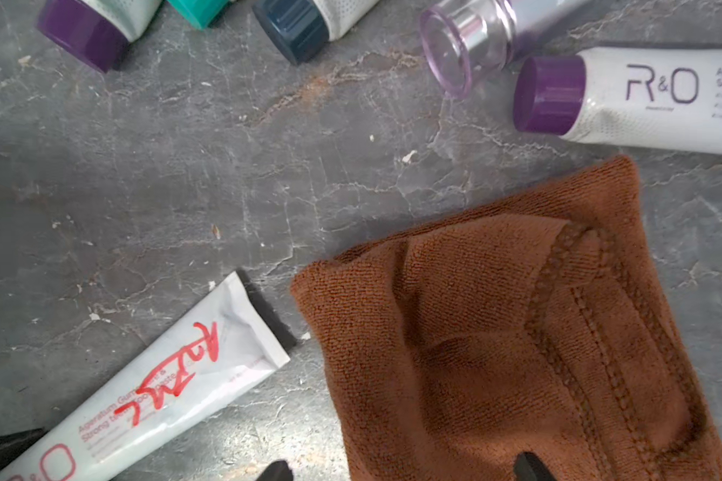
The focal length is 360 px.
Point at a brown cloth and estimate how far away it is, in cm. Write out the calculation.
Position in the image: (492, 326)
Opposite edges: (348, 461), (686, 356)
Size in pixels = sqrt((686 - 348)^2 + (461 - 356)^2) = 354 px
Real size ≈ 13.6 cm
Distance = focal length * real size / size in pixels = 360 * 13.6 / 354 = 13.8 cm
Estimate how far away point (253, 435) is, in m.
0.18
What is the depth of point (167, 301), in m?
0.18
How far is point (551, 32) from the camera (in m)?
0.15
